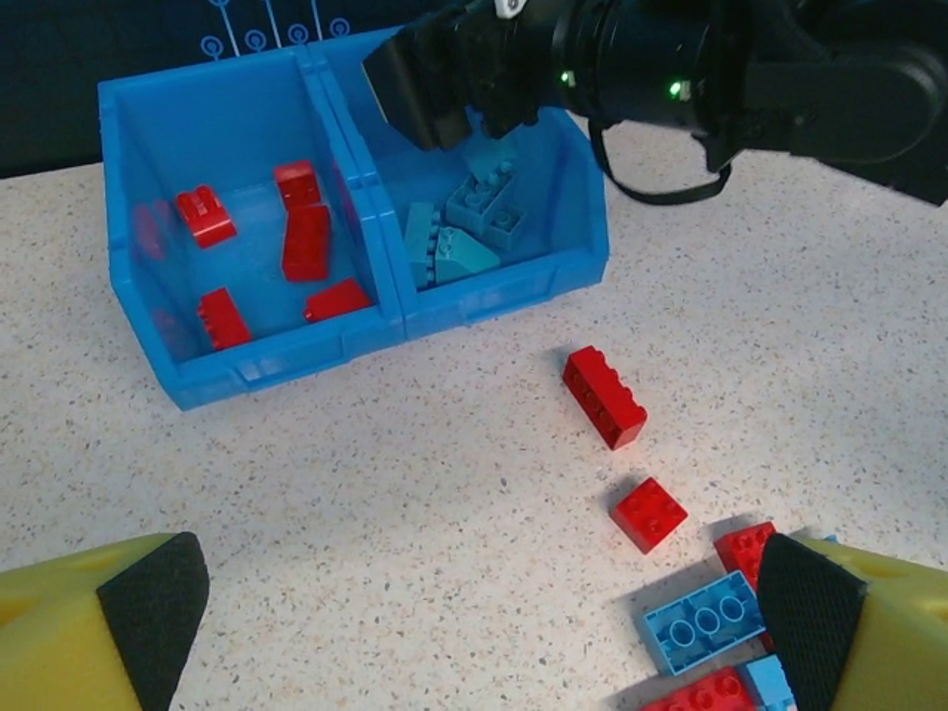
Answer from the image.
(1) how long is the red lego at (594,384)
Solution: Approximately 3 inches.
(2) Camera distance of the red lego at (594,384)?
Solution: Approximately 15 inches.
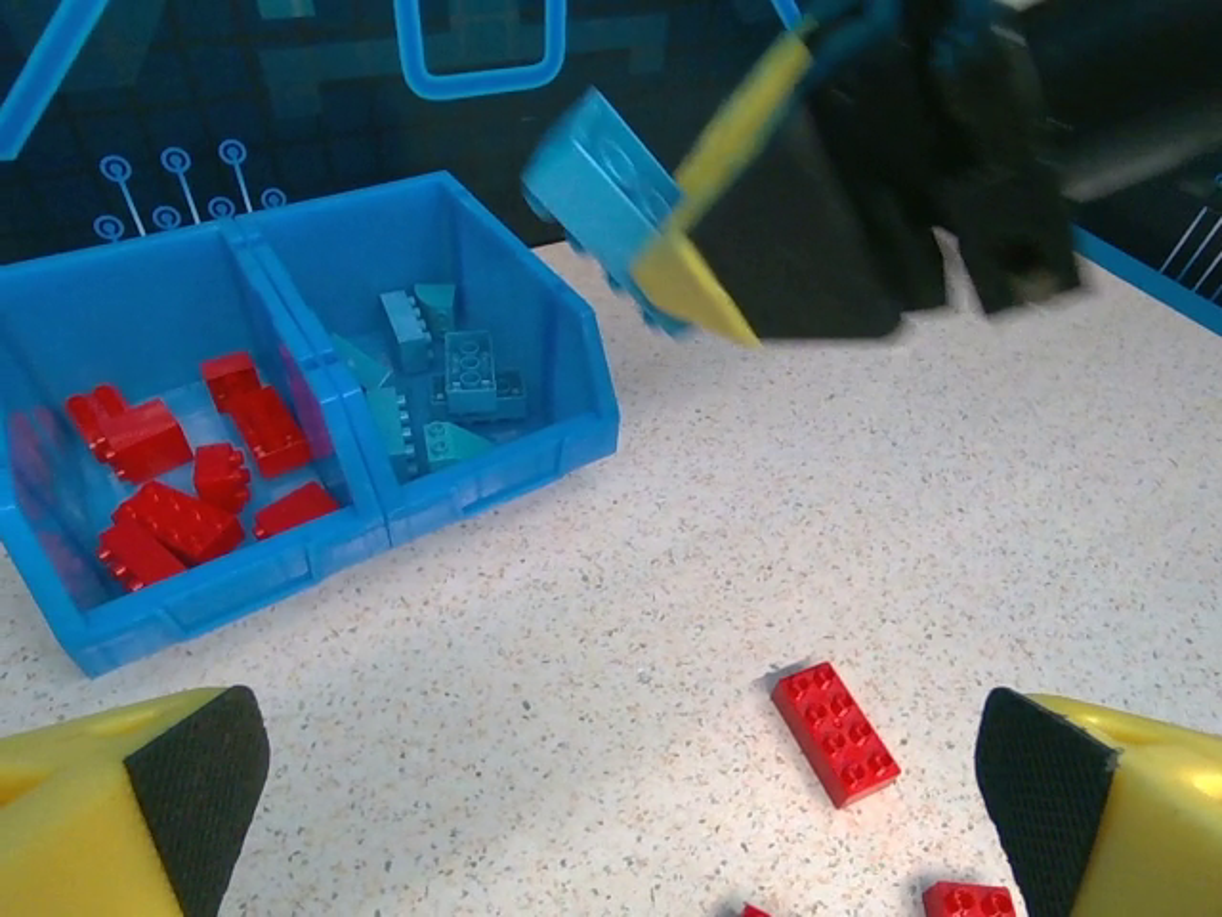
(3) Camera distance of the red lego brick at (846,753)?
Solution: Approximately 14 inches.
